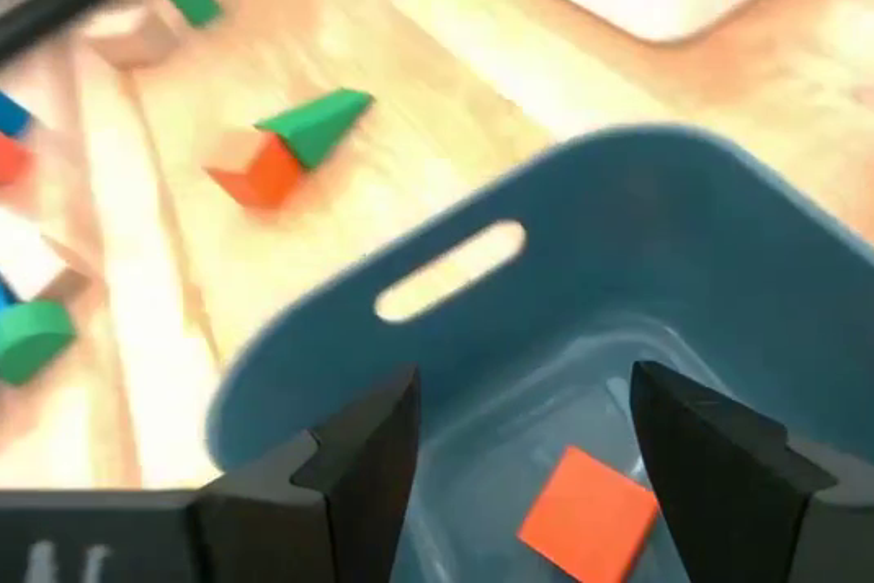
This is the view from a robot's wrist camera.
If they were matching objects, which would take up more pixels in this wrist-camera shot, the red-orange block located at (592, 516) or the pale wooden block located at (128, 33)?
Answer: The red-orange block.
Going to the pale wooden block located at (128, 33) after the red-orange block located at (592, 516), would the gripper head left or right?
Answer: Left.
Suppose this photo were printed on window glass so it reads correctly from indoors. Seen from indoors, is the red-orange block located at (592, 516) to the right or left of the pale wooden block located at (128, 33)?
Answer: Right.
If a photographer sorted just the green block located at (33, 329) and the pale wooden block located at (128, 33) into near and far layers, would the green block located at (33, 329) go in the background or the foreground?
Answer: The foreground.
